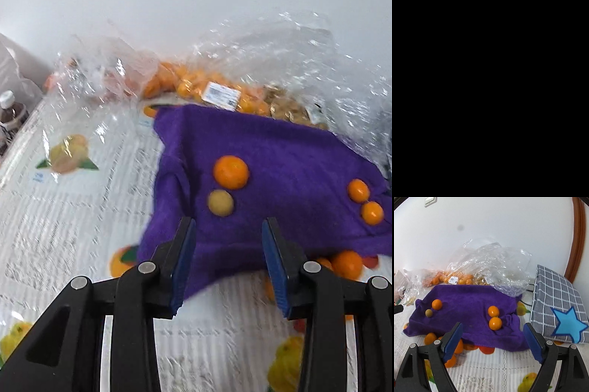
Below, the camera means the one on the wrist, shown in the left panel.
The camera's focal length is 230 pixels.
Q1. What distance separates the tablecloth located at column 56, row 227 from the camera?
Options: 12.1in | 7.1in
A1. 7.1in

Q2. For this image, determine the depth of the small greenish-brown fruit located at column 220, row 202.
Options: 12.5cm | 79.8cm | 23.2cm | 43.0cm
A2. 23.2cm

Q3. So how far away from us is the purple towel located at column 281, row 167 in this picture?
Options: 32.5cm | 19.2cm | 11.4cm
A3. 32.5cm

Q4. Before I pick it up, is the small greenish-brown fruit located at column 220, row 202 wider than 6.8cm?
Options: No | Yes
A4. No

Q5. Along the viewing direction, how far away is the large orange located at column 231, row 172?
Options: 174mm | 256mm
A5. 256mm

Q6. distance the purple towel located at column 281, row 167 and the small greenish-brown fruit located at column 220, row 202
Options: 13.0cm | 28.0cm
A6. 13.0cm

